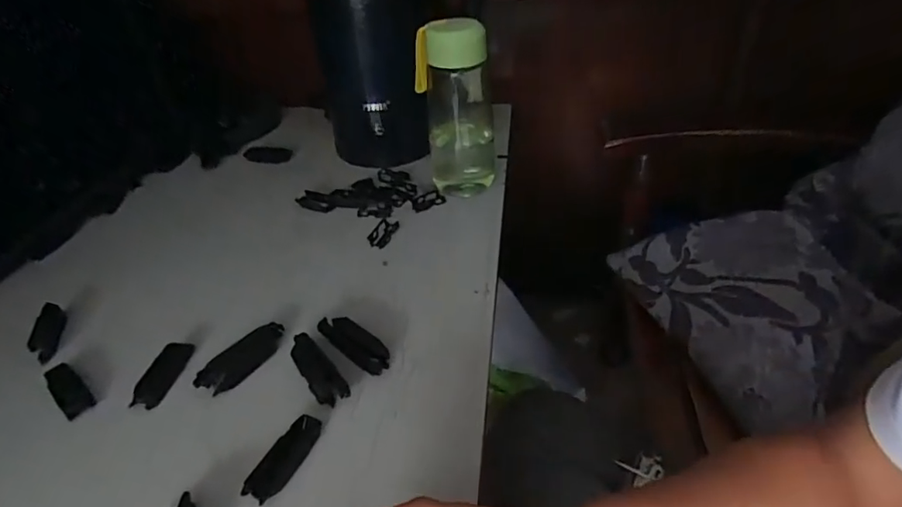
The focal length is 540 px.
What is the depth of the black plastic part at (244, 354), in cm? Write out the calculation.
Edge pixels: (196, 387), (280, 324)
Real span ≈ 8.8 cm
Apparent span = √((280 - 196)² + (387 - 324)²) = 105 px
Depth = focal length · real span / apparent span = 540 · 8.8 / 105 = 45.3 cm
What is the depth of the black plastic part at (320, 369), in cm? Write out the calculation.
Edge pixels: (299, 333), (343, 398)
Real span ≈ 6.4 cm
Apparent span = √((343 - 299)² + (398 - 333)²) = 78 px
Depth = focal length · real span / apparent span = 540 · 6.4 / 78 = 44.3 cm
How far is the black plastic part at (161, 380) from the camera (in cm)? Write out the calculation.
Edge pixels: (179, 342), (131, 407)
Real span ≈ 6.7 cm
Apparent span = √((179 - 131)² + (407 - 342)²) = 81 px
Depth = focal length · real span / apparent span = 540 · 6.7 / 81 = 44.7 cm
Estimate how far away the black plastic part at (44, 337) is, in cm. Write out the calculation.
Edge pixels: (58, 305), (37, 359)
Real span ≈ 5.3 cm
Apparent span = √((58 - 37)² + (359 - 305)²) = 58 px
Depth = focal length · real span / apparent span = 540 · 5.3 / 58 = 49.3 cm
